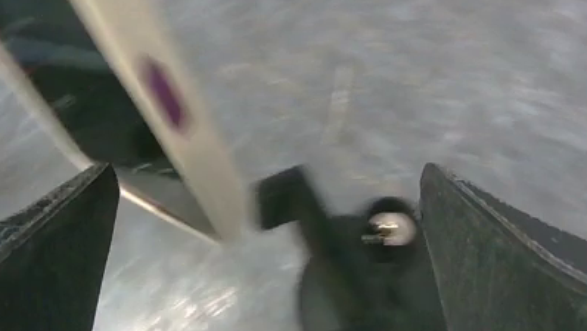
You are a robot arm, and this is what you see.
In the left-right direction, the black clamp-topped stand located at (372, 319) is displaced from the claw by 1.4 inches right.
